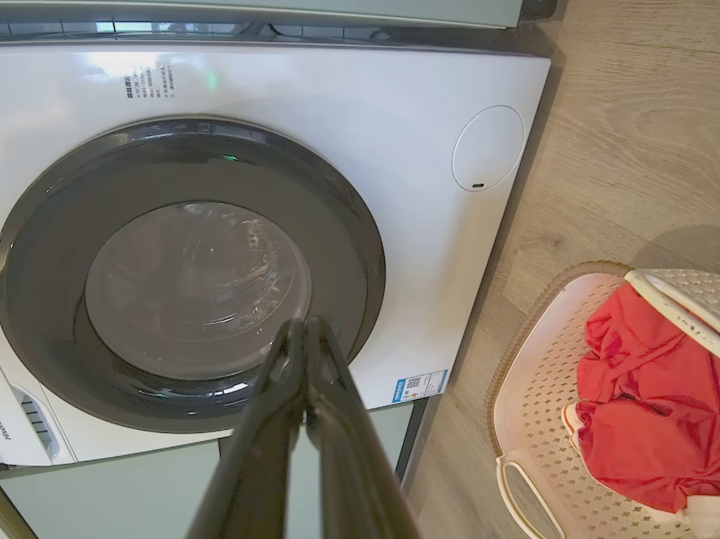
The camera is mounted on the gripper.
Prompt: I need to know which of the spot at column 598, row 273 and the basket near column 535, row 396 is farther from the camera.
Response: basket near column 535, row 396

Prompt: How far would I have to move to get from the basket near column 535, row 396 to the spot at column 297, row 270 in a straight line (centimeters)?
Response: 34.3

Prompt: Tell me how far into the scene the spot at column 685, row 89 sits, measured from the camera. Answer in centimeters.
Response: 43.7

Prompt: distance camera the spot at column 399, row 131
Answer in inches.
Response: 20.1

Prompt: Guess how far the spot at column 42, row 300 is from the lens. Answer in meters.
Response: 0.424

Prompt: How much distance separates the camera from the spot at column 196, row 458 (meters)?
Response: 0.700

